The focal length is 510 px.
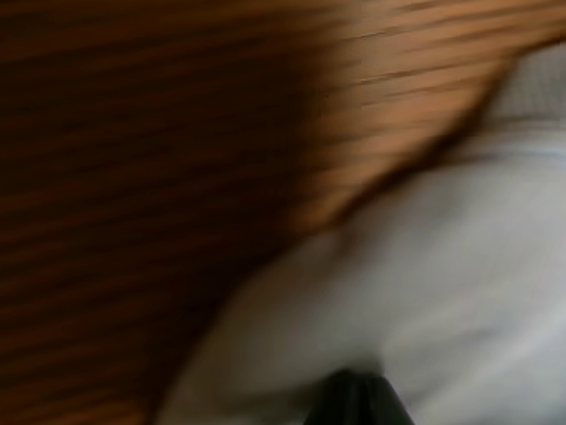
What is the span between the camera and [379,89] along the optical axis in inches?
3.26

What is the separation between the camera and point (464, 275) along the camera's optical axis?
8.9cm

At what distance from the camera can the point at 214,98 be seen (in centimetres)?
8.3

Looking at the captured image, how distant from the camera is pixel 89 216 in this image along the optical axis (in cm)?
8.7

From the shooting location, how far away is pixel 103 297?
0.091 m

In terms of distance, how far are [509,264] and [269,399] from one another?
0.169ft

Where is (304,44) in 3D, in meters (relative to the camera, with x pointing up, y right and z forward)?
(0.027, 0.004, 0.081)

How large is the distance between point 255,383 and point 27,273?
4.2 centimetres

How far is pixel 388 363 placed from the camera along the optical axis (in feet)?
0.306

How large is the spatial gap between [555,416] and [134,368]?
0.287 ft

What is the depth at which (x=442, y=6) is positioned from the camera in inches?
3.13

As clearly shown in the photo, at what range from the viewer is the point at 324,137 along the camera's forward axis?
0.277ft

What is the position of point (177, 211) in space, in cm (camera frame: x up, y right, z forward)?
(0.0, -1.7, 8.7)

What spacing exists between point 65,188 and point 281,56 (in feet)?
0.131

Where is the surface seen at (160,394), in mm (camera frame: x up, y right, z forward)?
(-34, -22, 97)

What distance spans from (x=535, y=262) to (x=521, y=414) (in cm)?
3.6

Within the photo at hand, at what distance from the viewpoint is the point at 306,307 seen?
0.295 feet
